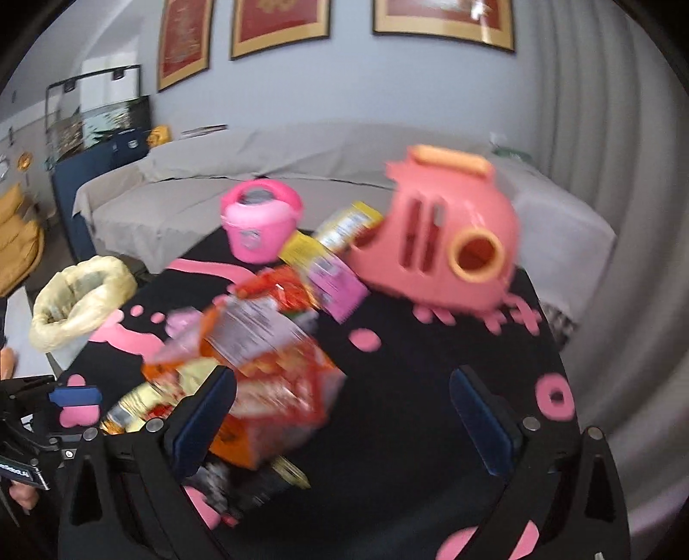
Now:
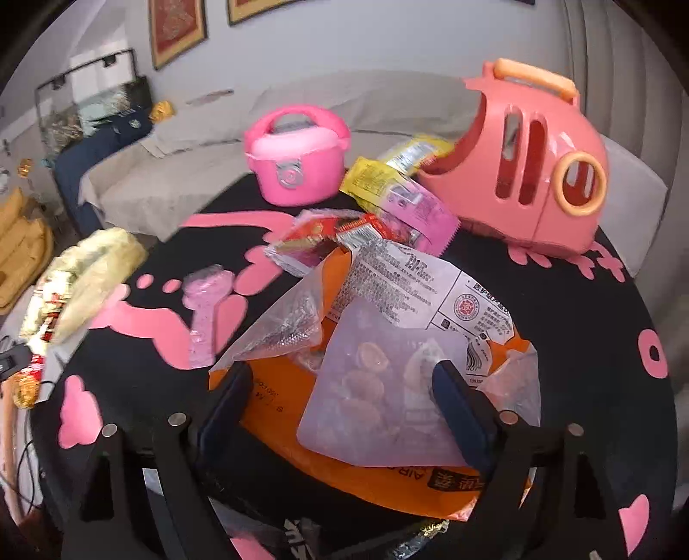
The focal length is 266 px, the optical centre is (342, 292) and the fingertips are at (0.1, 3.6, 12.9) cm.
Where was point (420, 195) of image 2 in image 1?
[337, 267]
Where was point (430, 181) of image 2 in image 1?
[352, 252]
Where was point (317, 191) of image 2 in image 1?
[272, 254]
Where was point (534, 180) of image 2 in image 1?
[434, 253]
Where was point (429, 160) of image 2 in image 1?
[359, 230]
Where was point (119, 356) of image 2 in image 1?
[115, 365]
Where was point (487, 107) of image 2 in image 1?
[399, 192]
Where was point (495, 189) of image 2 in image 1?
[400, 261]
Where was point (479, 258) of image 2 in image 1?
[385, 317]
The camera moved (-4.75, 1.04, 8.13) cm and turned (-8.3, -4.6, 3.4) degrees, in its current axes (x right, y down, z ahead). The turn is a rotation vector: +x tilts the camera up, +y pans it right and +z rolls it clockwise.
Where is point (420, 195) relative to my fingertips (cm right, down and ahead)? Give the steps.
Match in image 1: (337, 267)
Lens distortion: too large to triangulate
Depth by eye ≈ 21.2 cm
Right of the camera ≈ 6.8 cm
Down from the camera ≈ -8.4 cm
Offset = (right, down, depth) - fingertips = (6.8, -8.4, 21.2) - (0.1, 3.6, 12.9) = (6.7, -12.0, 8.3) cm
Between the fingers? no
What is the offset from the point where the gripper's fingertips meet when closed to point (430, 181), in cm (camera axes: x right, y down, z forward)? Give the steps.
Match in image 1: (352, 252)
Lens distortion: too large to triangulate
Depth by eye ≈ 22.5 cm
Right of the camera ≈ 8.3 cm
Down from the camera ≈ -10.5 cm
Offset = (right, down, depth) - fingertips = (8.3, -10.5, 22.5) - (0.1, 3.6, 12.9) = (8.2, -14.1, 9.6) cm
Between the fingers? no
